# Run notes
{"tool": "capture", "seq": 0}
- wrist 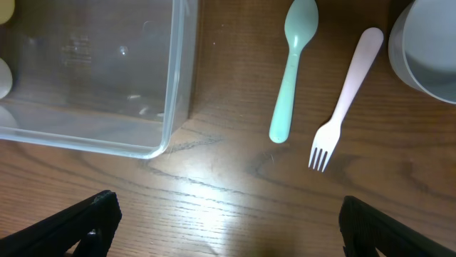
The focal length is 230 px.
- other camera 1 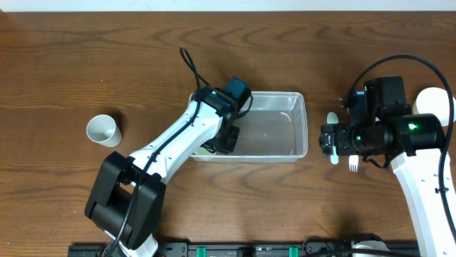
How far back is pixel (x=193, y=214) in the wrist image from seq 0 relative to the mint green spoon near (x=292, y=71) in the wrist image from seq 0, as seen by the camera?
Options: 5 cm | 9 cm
5 cm
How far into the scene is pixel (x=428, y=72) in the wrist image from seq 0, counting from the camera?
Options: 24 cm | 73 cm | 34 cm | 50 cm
24 cm
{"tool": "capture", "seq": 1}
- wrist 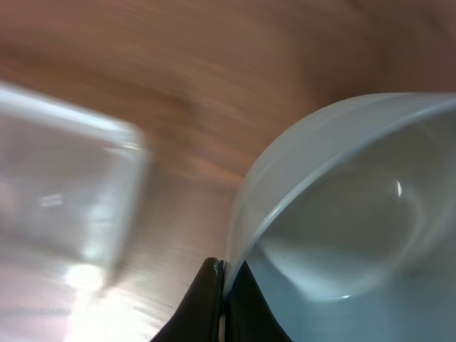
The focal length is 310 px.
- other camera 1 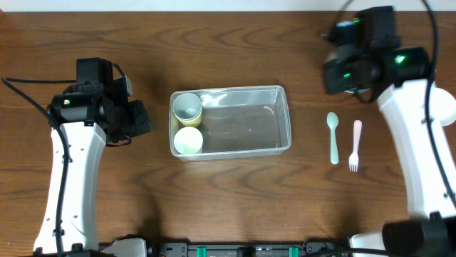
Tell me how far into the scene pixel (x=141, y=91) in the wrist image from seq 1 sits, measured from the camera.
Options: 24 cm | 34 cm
34 cm
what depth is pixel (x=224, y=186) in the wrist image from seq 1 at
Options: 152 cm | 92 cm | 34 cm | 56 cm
34 cm
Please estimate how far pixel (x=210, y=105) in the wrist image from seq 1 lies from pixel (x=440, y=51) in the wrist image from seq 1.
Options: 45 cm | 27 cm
27 cm
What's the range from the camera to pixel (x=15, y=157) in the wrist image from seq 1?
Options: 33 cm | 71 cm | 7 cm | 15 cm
33 cm
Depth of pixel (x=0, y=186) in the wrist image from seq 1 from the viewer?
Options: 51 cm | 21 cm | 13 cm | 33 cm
33 cm
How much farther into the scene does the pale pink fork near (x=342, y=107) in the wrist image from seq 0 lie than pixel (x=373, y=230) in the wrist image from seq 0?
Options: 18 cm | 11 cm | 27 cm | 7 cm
18 cm
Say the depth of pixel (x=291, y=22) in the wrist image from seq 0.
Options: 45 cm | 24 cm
24 cm
